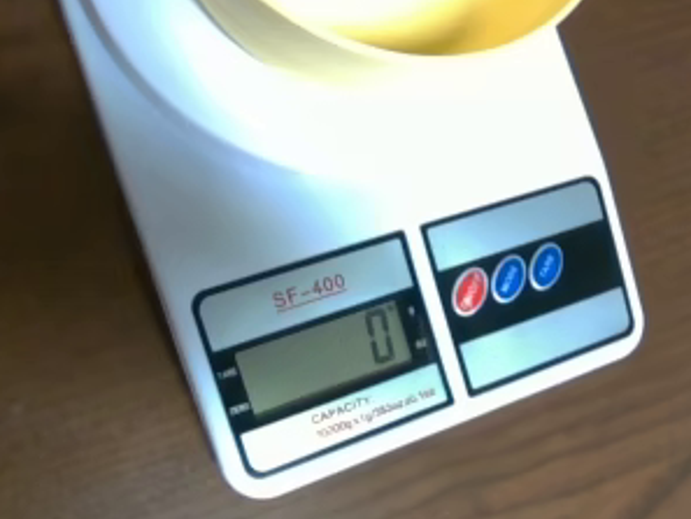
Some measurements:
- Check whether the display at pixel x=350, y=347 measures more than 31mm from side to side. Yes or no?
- No
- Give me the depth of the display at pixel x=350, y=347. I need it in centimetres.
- Its depth is about 22.3cm.
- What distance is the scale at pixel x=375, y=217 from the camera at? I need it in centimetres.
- 22.5cm, roughly.
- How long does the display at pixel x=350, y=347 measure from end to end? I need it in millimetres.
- 51mm or so.
